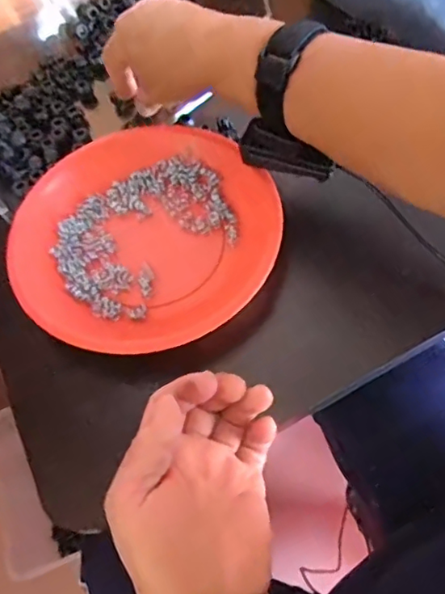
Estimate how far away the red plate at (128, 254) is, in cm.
40.5
